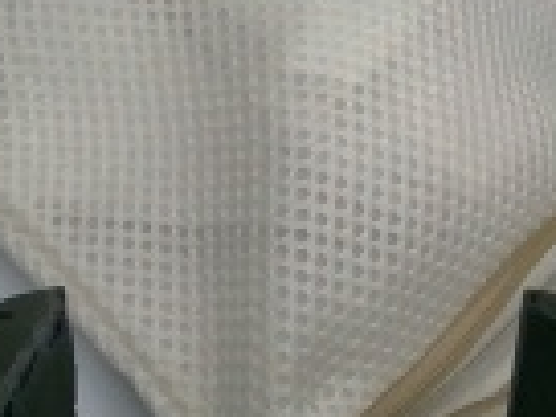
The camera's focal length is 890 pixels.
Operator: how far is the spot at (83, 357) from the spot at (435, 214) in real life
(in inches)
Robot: 3.3 in.
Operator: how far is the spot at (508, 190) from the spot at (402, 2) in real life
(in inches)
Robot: 1.9 in.
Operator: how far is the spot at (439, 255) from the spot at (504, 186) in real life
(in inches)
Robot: 1.0 in.
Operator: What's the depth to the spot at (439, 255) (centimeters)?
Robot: 19.3 cm.
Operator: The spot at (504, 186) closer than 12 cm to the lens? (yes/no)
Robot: No.
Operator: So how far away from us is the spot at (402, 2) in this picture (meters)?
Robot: 0.208 m.
